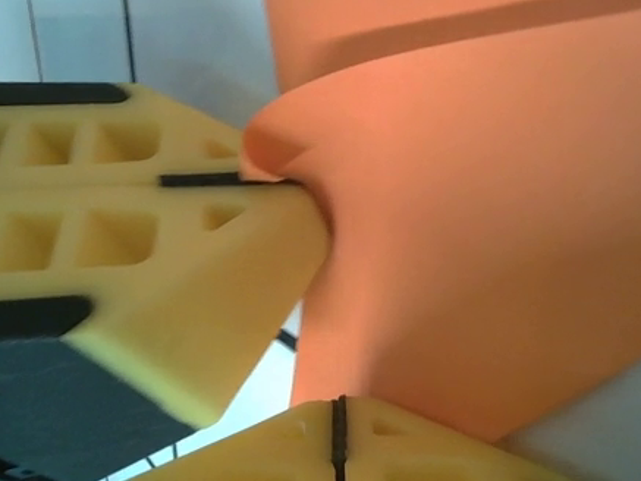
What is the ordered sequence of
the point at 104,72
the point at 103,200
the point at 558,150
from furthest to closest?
the point at 104,72
the point at 103,200
the point at 558,150

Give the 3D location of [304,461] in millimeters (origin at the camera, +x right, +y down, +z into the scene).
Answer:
(-2, 27, 71)

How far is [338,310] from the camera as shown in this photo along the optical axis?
9.8 cm

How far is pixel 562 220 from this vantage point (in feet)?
0.206

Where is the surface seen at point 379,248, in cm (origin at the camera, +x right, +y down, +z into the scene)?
(0.9, 0.1, 8.5)

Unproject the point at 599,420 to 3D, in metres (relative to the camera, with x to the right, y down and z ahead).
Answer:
(0.032, 0.021, 0.066)

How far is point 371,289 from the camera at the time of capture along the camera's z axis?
8.9 cm

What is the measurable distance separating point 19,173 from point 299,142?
42 mm

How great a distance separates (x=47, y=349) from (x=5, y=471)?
2.15 inches

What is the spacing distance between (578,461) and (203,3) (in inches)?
4.07

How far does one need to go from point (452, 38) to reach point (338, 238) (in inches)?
1.43

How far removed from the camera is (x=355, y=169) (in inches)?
3.21

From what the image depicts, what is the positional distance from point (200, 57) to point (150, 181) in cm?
4.6

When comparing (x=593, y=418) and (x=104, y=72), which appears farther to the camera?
(x=104, y=72)

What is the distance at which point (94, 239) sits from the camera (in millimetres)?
81

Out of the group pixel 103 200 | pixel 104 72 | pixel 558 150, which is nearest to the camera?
pixel 558 150

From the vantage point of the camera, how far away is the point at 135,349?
0.075 metres

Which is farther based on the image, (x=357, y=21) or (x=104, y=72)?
(x=104, y=72)

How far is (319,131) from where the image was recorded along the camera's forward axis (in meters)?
0.080

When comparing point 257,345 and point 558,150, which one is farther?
point 257,345

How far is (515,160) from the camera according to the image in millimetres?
65

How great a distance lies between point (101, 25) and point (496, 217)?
139 mm

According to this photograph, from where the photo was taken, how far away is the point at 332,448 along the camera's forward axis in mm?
74
